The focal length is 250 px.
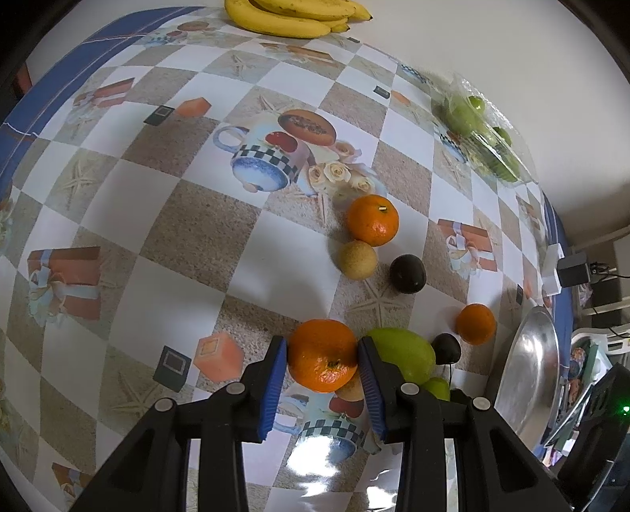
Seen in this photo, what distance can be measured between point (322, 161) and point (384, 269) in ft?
0.322

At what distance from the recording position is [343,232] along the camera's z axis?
0.176 m

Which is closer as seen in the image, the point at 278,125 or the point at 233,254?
the point at 233,254

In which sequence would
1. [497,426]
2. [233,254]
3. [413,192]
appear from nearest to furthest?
1. [497,426]
2. [233,254]
3. [413,192]

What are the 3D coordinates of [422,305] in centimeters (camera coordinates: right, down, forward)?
(8.8, 3.9, 18.2)

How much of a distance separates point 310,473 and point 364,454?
43 mm

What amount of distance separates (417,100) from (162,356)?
1.303ft

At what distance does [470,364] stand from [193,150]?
1.006 ft

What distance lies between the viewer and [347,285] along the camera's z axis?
16.6 cm

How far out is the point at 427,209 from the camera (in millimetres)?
210

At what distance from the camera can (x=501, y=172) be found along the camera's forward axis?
272mm

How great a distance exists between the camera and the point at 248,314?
14.2 centimetres

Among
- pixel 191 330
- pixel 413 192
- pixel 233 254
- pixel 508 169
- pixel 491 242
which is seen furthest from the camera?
pixel 508 169

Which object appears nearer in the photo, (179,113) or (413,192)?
(179,113)

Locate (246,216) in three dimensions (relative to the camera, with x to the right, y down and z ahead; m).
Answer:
(-0.046, -0.027, 0.159)

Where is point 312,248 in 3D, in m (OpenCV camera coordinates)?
(-0.002, -0.005, 0.166)

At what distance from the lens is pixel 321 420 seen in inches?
5.28

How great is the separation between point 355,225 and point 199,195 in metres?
0.108

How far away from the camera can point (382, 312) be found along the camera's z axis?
0.557 ft

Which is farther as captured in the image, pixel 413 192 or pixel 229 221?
pixel 413 192

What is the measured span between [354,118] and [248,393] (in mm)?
241

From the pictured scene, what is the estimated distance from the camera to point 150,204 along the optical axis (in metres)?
0.140

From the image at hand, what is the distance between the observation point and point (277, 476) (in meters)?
0.113
